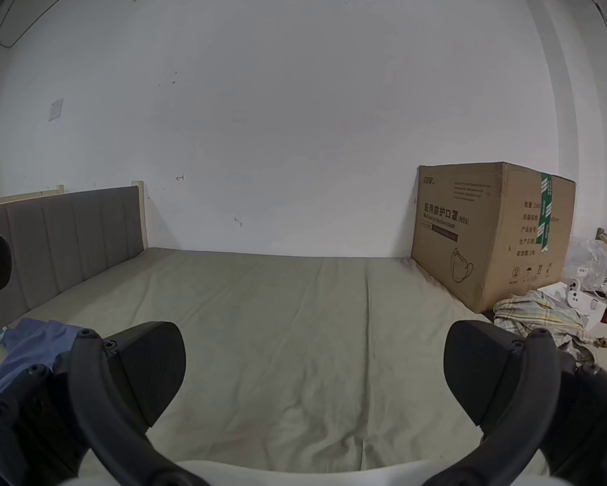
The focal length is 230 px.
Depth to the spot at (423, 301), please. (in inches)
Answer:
about 28 inches
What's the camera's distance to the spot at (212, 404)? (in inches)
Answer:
about 14 inches
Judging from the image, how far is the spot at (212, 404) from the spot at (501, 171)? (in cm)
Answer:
about 92 centimetres
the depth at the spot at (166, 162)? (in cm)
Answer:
about 107 centimetres
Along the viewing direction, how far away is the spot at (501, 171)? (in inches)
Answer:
about 20 inches
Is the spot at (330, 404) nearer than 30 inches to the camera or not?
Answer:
yep
